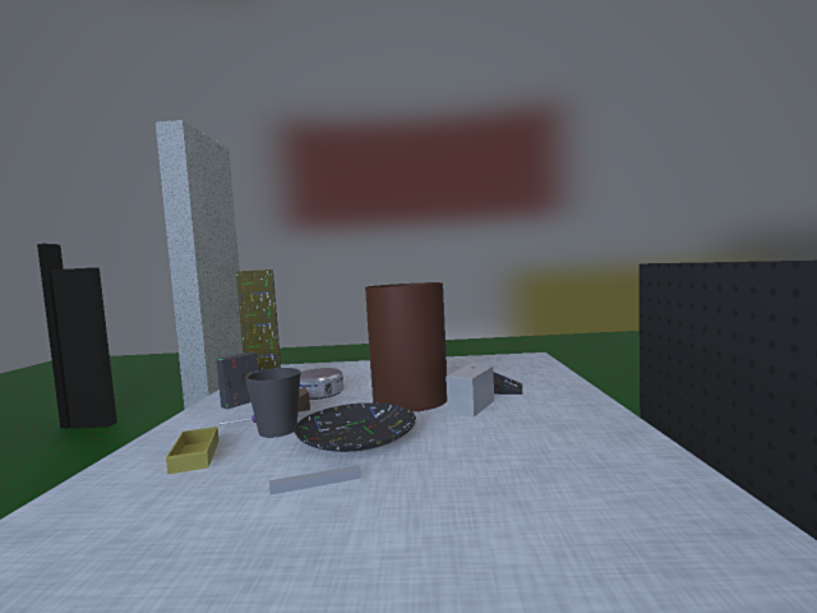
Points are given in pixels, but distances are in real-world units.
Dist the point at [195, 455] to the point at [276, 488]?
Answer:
5 in.
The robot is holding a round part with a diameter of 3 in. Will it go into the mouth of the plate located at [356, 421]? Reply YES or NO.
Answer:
YES.
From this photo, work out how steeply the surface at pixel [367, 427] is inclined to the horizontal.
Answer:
0°.
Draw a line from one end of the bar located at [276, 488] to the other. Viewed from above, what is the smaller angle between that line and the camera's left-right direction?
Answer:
16°.
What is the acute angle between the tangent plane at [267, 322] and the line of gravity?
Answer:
0°.
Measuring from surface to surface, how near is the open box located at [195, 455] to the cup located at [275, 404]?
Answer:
2 in.
